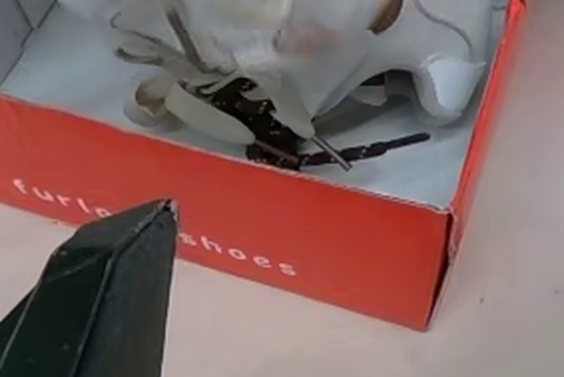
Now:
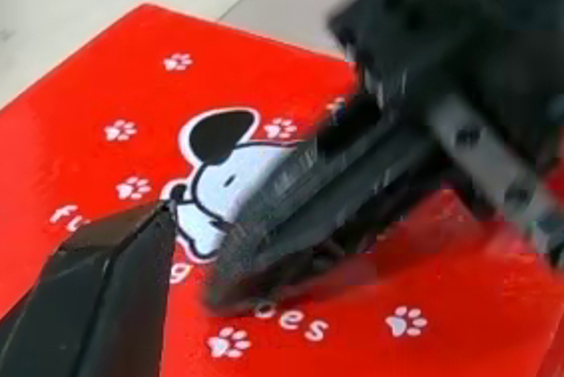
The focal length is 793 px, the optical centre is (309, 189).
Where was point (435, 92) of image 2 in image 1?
moved
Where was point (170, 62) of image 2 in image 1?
out of view
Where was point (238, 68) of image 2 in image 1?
out of view
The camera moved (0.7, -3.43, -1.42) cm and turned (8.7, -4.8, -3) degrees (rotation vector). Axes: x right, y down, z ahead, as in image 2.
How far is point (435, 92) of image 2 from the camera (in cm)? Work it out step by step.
Match in image 1: it moved, so can't triangulate
Depth by eye ≈ 18.0 cm
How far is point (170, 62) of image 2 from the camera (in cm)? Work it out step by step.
Match in image 1: out of view, so can't triangulate
Depth by eye ≈ 30.9 cm
